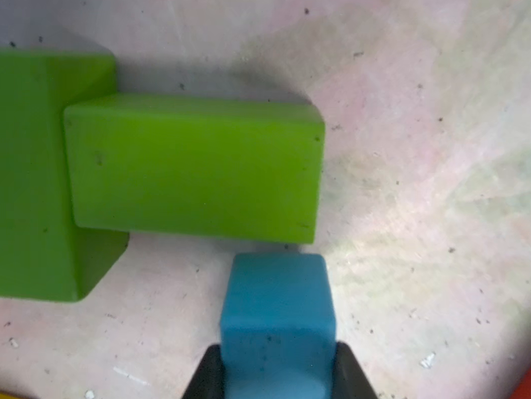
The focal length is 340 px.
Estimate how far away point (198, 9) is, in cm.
9.5
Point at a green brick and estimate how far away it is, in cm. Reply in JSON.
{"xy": [179, 164], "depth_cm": 8.0}
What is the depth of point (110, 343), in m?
0.129
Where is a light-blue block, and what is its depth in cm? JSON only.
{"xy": [279, 314], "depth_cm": 8.4}
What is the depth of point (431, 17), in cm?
9.4
